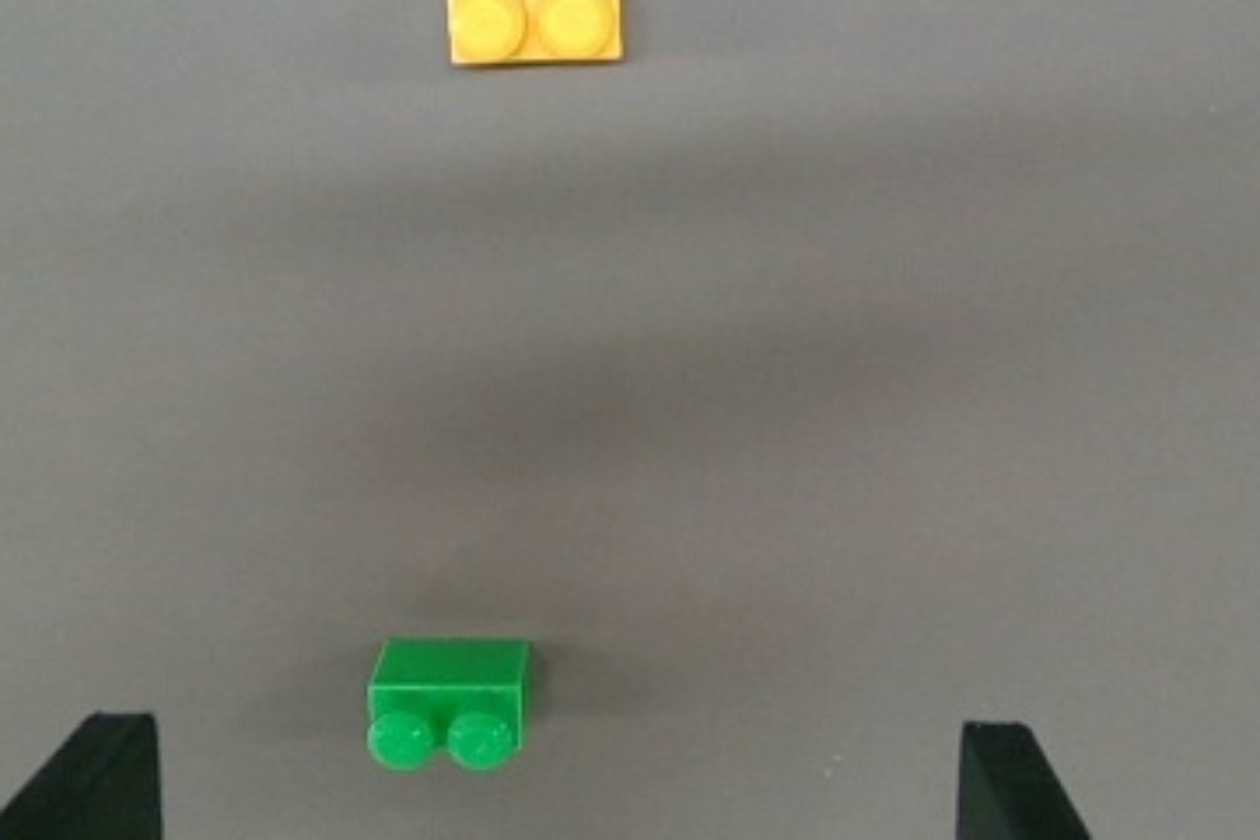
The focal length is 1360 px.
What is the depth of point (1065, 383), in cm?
56.7
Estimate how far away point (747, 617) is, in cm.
59.1
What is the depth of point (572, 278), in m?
0.552
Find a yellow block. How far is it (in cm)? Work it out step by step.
Location: (519, 15)
Edge pixels: (450, 22), (621, 16)
Span in the image = sqrt((621 - 450)^2 + (22 - 16)^2) = 171 px
True span ≈ 6.1 cm
Depth = focal length * true span / span in the image = 1360 * 6.1 / 171 = 48.5 cm
